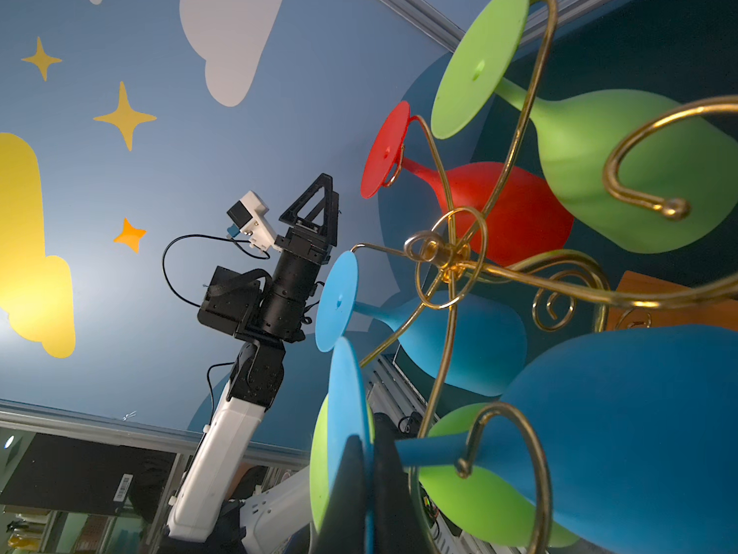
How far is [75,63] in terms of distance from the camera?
562 mm

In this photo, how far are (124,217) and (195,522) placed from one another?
20.49 inches

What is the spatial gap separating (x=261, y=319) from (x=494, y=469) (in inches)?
14.99

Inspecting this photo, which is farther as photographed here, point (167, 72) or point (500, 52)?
point (167, 72)

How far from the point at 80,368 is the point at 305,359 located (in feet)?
1.504

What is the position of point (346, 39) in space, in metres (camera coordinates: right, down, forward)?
(-0.050, -0.478, 0.691)

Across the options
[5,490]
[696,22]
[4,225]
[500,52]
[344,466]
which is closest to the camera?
[344,466]

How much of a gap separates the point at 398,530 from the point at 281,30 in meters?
0.800

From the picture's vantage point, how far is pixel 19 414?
63.9cm

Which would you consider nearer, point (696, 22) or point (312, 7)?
point (696, 22)

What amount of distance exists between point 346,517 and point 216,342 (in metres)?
0.767

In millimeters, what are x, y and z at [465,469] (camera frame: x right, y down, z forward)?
(32, 60, 116)

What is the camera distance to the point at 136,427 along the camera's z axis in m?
0.733

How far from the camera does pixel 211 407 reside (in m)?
0.780

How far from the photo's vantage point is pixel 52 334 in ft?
2.119

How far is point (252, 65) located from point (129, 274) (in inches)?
18.45

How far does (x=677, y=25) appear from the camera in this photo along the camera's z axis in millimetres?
428

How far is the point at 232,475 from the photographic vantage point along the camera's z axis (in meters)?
0.454

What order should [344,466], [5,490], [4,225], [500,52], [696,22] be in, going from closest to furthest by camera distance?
[344,466] → [500,52] → [696,22] → [4,225] → [5,490]

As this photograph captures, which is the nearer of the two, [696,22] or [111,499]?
[696,22]

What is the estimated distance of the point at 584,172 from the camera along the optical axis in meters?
0.199

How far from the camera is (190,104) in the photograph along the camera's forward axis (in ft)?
2.069

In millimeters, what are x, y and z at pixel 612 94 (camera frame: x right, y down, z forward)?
(142, -100, 193)
